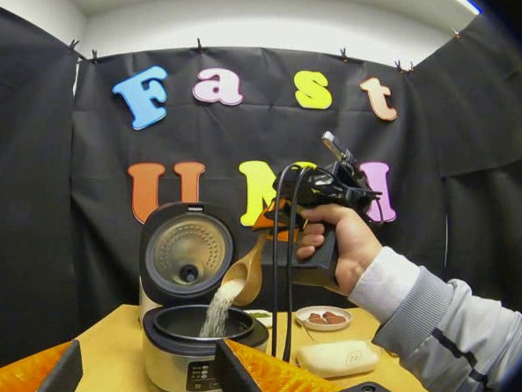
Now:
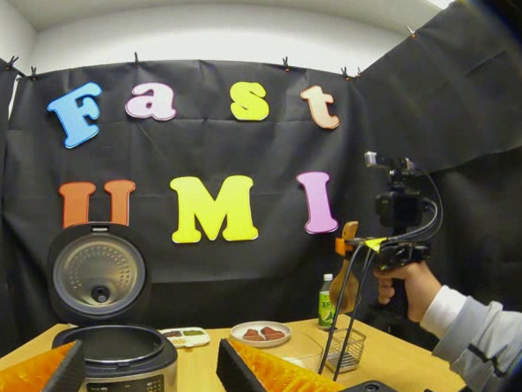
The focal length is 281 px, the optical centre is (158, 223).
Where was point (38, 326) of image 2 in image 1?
[100, 310]
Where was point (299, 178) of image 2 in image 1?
[362, 167]
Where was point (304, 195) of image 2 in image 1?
[366, 184]
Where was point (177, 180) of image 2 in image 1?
[246, 163]
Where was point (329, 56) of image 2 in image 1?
[384, 50]
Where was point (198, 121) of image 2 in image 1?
[264, 107]
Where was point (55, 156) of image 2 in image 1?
[123, 137]
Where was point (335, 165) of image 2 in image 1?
[395, 156]
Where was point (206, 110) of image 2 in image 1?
[272, 97]
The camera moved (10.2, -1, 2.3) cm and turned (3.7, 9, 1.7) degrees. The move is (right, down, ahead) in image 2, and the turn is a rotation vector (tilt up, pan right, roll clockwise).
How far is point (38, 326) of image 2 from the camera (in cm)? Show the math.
Same point in image 1: (100, 310)
Lens distortion: too large to triangulate
Estimated depth: about 103.1 cm
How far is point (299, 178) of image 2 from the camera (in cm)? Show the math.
Same point in image 1: (362, 167)
Lens distortion: too large to triangulate
Estimated depth: about 104.6 cm
